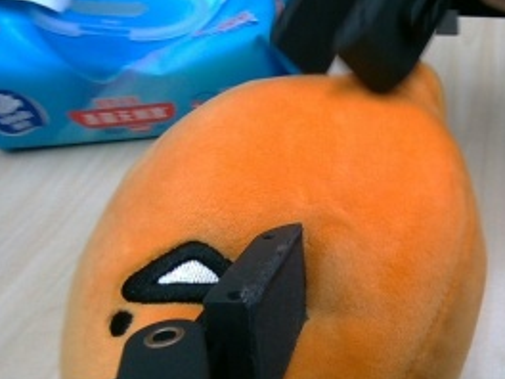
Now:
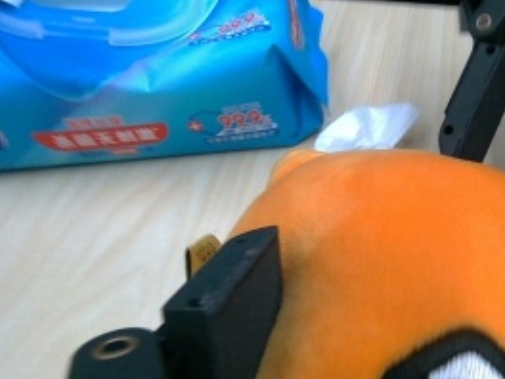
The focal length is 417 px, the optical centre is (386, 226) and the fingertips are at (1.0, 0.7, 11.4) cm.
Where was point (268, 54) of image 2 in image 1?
[255, 43]
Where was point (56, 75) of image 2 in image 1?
[88, 63]
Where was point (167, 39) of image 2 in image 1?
[176, 35]
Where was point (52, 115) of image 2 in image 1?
[84, 96]
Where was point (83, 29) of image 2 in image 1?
[110, 29]
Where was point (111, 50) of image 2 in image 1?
[131, 44]
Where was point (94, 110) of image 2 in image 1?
[117, 90]
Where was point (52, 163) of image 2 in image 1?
[82, 140]
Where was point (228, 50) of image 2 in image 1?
[222, 41]
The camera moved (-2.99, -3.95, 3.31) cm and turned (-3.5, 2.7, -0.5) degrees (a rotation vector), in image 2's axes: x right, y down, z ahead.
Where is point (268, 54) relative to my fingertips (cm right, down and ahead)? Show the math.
Match in image 1: (255, 43)
Lens distortion: small
Corrected for the turn = (255, 43) rotated by (3.5, -2.7, 0.5) degrees = (231, 7)
Disparity in y = 7 - 54 = -47 px
Pixels from centre = 7 - 226 = -219 px
Depth = (focal length · move down - pixels from centre · move ahead) / disparity = (417 · (-3.95) - (-219) · 3.31) / (-47) = (-1647.15 - (-724.89)) / (-47) = -922.26 / (-47) = 19.6 cm
Right of the camera = (x - centre x) · depth / focal length = (268 - 386) · 19.6 / 417 = -5.5 cm
Down from the camera = (y - centre y) · depth / focal length = (54 - 226) · 19.6 / 417 = -8.1 cm
Offset = (right, down, depth) - fingertips = (-5.5, -8.1, 19.6) - (1.0, 0.7, 11.4) = (-6.5, -8.8, 8.2) cm
Would closing now pinch that exact spot? no
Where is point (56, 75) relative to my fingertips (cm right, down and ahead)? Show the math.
Match in image 1: (88, 63)
Lens distortion: small
Corrected for the turn = (88, 63) rotated by (3.5, -2.7, 0.5) degrees = (50, 23)
Disparity in y = 23 - 75 = -52 px
Pixels from centre = 23 - 226 = -203 px
Depth = (focal length · move down - pixels from centre · move ahead) / disparity = (417 · (-3.95) - (-203) · 3.31) / (-52) = (-1647.15 - (-671.93)) / (-52) = -975.22 / (-52) = 18.8 cm
Right of the camera ≈ -15.1 cm
Down from the camera ≈ -6.9 cm
Offset = (right, down, depth) - fingertips = (-15.1, -6.9, 18.8) - (1.0, 0.7, 11.4) = (-16.1, -7.6, 7.4) cm
Would closing now pinch that exact spot? no
